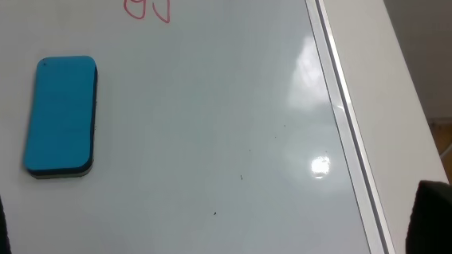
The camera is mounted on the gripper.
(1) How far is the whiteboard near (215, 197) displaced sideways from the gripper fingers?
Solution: right 0.5in
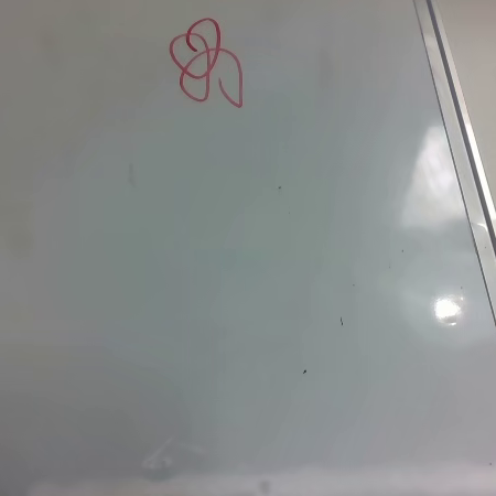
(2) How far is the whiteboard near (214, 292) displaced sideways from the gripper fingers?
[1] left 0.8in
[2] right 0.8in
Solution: [1]
